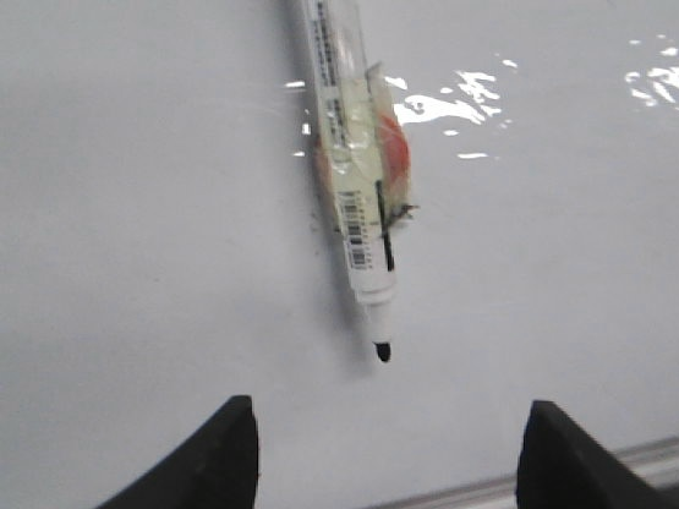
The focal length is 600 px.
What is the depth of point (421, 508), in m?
0.23
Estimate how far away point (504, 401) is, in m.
0.23
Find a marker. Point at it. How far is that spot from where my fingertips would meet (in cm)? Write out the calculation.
Where the fingertips would meet: pixel (390, 440), depth ≈ 11.6 cm
Marker: pixel (351, 162), depth ≈ 17.5 cm
Forward = object depth - fingertip depth = 17.5 - 11.6 = 5.9 cm
Right of the fingertips ≈ -1.1 cm
Down from the fingertips ≈ -6.4 cm
Straight-line distance = √(forward² + right² + down²) = √(5.9² + (-1.1)² + (-6.4)²) = 8.8 cm
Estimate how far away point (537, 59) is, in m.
0.20
